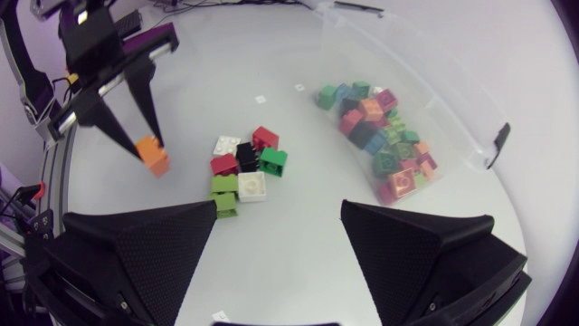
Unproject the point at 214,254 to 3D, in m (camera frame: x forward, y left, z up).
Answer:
(0.213, 0.078, -0.119)

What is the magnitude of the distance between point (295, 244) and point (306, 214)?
0.041 meters

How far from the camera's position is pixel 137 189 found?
245 mm

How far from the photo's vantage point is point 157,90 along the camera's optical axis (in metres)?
0.366

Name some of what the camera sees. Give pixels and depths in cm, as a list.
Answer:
- container [434, 100]: 12.8 cm
- orange brick [155, 157]: 16.7 cm

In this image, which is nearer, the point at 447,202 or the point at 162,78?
the point at 447,202

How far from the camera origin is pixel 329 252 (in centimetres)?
22.4

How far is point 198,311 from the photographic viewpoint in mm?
169

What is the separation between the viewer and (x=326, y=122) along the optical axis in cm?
34.1

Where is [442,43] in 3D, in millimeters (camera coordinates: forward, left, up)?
(362, -431, 292)

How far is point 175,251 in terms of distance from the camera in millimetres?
61

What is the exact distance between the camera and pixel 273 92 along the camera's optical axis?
37.4cm

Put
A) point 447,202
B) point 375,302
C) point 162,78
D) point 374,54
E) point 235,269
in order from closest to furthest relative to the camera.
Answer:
1. point 375,302
2. point 374,54
3. point 235,269
4. point 447,202
5. point 162,78

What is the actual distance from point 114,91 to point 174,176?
32.8cm

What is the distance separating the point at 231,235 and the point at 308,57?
0.425m

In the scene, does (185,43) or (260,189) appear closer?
(260,189)

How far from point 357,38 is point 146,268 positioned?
9.57 inches

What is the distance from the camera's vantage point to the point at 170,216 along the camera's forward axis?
6.0 centimetres
